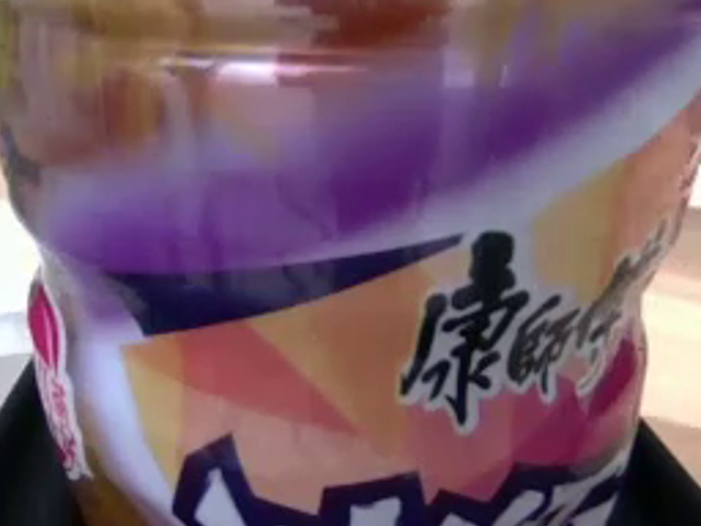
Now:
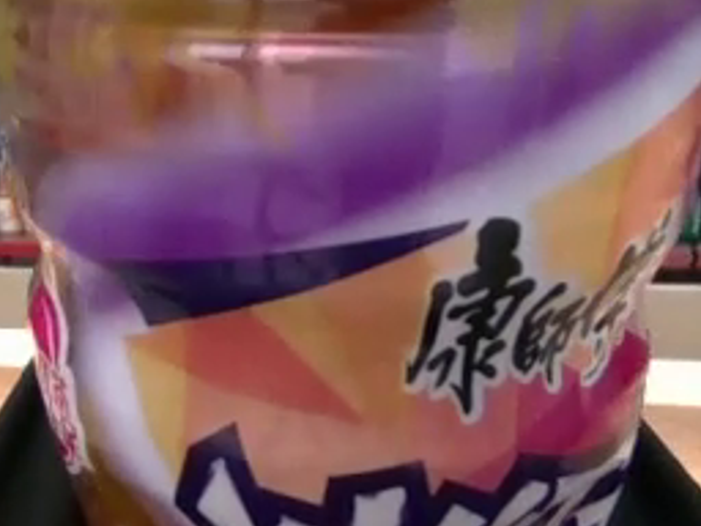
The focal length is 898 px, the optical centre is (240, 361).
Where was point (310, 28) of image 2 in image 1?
moved
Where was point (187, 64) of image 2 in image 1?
moved
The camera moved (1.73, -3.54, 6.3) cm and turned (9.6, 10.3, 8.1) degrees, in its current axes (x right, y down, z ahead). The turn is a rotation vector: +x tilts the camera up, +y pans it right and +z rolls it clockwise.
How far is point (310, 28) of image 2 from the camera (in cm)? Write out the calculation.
Same point in image 1: it moved, so can't triangulate
Estimated depth: about 5.5 cm
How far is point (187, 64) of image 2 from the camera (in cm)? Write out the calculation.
Same point in image 1: it moved, so can't triangulate
Estimated depth: about 5.7 cm
